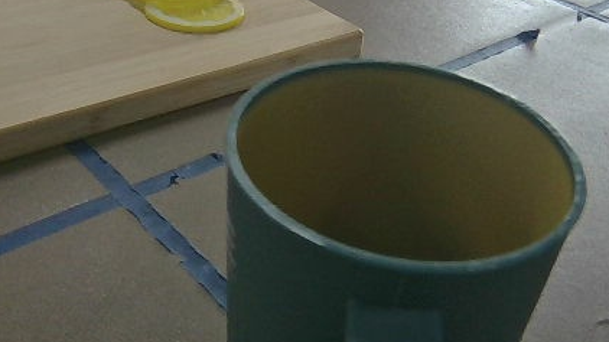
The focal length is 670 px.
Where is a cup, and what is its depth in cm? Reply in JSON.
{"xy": [406, 202], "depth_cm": 20.3}
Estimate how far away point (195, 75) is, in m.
0.339
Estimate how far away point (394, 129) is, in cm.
19.4
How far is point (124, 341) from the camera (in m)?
0.219
